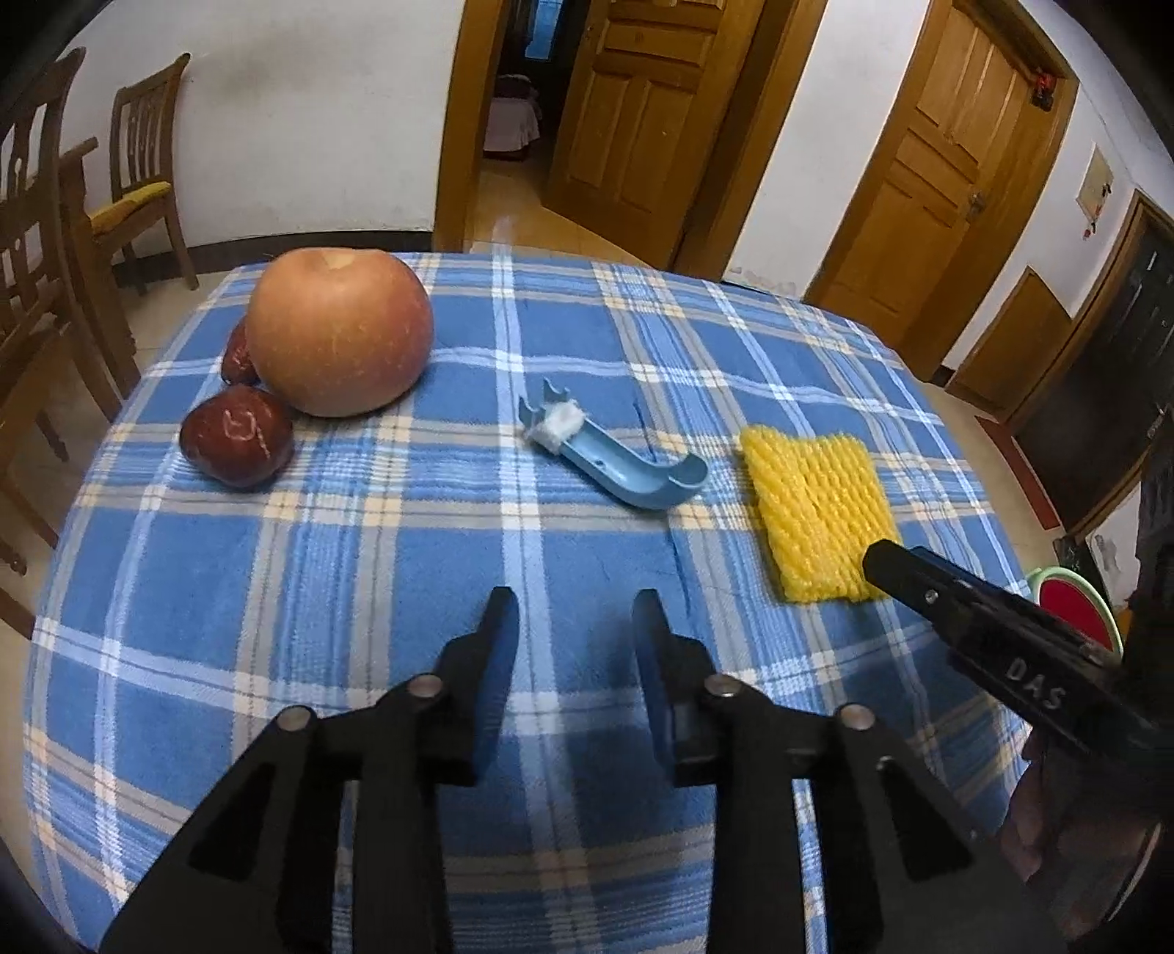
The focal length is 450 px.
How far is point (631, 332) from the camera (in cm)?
23.9
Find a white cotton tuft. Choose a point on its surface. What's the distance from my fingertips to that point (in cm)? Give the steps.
Where the fingertips would meet: pixel (580, 603), depth ≈ 13.1 cm
White cotton tuft: pixel (564, 419), depth ≈ 16.5 cm
Forward = object depth − fingertip depth = 16.5 − 13.1 = 3.4 cm
Right of the fingertips ≈ -0.6 cm
Down from the fingertips ≈ -5.9 cm
Straight-line distance = √(forward² + right² + down²) = √(3.4² + (-0.6)² + (-5.9)²) = 6.8 cm
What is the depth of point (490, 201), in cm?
187.0
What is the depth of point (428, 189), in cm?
111.3
